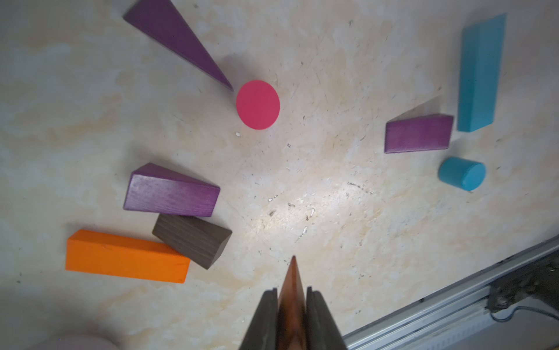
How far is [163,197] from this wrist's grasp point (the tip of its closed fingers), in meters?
0.119

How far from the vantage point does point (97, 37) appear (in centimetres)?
12.6

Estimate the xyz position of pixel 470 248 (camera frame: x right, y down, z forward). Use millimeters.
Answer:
(271, 86, 288)

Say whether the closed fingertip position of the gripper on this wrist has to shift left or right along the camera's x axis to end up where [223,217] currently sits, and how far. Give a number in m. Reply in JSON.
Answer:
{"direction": "left", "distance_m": 0.060}

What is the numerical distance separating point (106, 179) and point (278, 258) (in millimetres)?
168

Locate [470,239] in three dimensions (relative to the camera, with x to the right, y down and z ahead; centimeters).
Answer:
(26.6, 7.3, 28.2)

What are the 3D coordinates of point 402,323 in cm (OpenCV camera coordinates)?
(18.4, 20.5, 31.0)

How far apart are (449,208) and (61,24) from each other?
39.0 cm

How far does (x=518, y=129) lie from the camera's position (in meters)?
0.233

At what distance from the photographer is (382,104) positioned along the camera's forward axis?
0.184m

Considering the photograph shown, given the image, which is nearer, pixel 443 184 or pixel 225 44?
pixel 225 44

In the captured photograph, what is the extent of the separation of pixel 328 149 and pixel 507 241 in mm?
348

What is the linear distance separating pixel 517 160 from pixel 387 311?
0.256 meters

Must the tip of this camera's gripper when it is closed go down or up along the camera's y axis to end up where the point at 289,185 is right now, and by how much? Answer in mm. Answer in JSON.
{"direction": "up", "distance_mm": 50}

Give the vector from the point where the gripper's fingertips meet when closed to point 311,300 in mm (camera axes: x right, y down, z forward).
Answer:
(9, -11, -24)

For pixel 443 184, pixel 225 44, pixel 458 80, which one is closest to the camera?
pixel 225 44

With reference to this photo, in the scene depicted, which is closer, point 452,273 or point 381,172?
point 381,172

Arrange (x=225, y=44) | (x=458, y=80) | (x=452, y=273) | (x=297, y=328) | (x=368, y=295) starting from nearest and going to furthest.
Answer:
(x=297, y=328) → (x=225, y=44) → (x=458, y=80) → (x=368, y=295) → (x=452, y=273)

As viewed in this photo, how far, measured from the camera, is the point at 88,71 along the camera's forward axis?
0.427 ft

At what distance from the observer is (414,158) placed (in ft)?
0.698

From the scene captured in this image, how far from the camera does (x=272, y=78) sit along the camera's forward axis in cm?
15.6

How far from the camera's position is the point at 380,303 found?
0.283 meters

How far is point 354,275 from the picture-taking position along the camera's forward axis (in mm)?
251

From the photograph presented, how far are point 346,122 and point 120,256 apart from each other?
226 mm

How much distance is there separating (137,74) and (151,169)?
0.062m

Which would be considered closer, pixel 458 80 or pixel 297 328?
pixel 297 328

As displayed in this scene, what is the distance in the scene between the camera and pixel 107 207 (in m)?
0.162
